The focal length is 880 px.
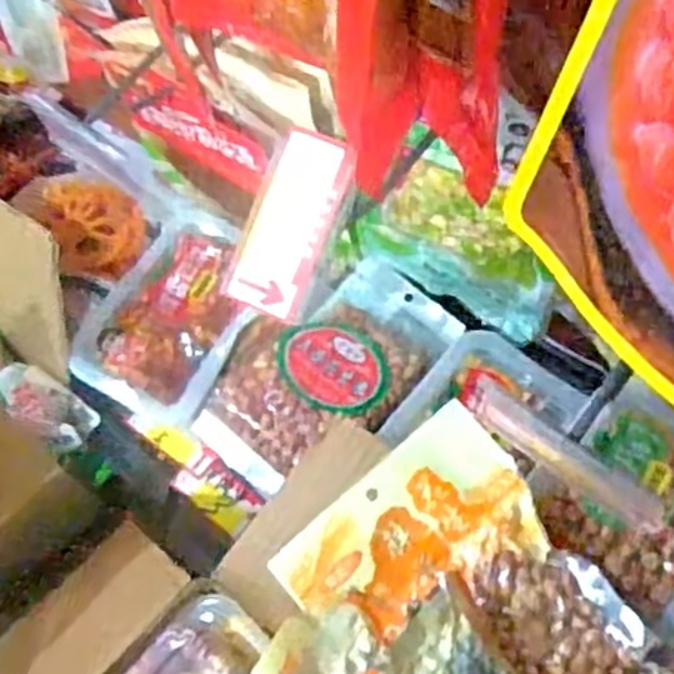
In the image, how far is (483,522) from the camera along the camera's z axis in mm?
527

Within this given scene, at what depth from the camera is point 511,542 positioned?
51.6 cm

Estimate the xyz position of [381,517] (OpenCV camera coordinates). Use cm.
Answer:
(2.7, 10.9, 54.1)

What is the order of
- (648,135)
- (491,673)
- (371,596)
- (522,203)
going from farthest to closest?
1. (371,596)
2. (491,673)
3. (522,203)
4. (648,135)

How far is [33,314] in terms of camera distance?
0.69 m

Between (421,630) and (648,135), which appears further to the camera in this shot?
(421,630)

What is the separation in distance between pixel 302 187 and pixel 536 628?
27.5cm

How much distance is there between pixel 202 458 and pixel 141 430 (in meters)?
0.07

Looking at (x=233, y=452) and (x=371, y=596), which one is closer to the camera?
(x=371, y=596)

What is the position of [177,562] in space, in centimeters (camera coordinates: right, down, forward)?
(-11.9, 16.7, 66.8)

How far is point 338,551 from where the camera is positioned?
53.7cm

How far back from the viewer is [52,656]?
61.0 centimetres

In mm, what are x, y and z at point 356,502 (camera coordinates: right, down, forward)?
(12, 101, 543)

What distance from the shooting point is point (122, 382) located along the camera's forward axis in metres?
0.68

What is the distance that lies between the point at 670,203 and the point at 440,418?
1.093 ft

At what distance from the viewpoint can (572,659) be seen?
1.597ft

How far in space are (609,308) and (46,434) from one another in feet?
1.76

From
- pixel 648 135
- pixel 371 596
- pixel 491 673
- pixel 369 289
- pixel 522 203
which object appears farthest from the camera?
pixel 369 289

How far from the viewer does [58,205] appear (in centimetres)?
77.5

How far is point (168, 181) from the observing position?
78.3 cm

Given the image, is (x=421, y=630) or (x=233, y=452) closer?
(x=421, y=630)

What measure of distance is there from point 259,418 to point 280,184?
0.28m

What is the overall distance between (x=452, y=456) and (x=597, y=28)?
34.9 centimetres
